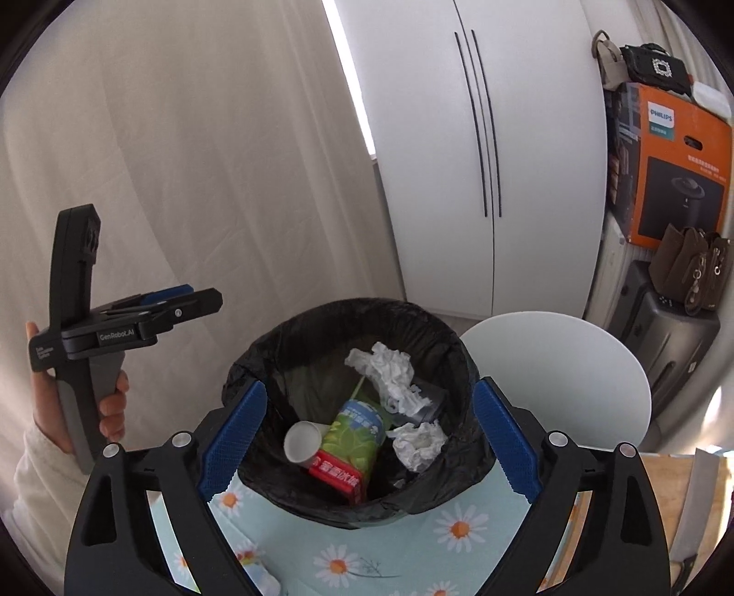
[INFO] depth reading for the green-and-red carton seen at (x=351, y=440) (cm): 26.8
[INFO] camera-to-white paper cup seen at (x=301, y=443) distance (cm): 28.3
[INFO] true distance the white paper cup seen at (x=301, y=443) to the green-and-red carton seen at (x=351, y=440) (cm): 6.1
[INFO] the pale blue daisy-print cloth seen at (x=413, y=541) vs the white round chair seen at (x=564, y=372) farther: white round chair
[INFO] the surface at (x=146, y=333) distance from viewpoint (cm): 13.6
[INFO] distance from camera to the surface at (x=475, y=424) (cm): 18.0
[INFO] the crumpled tissues seen at (x=390, y=372) ↔ the pale blue daisy-print cloth seen at (x=413, y=541) distance (cm): 22.2
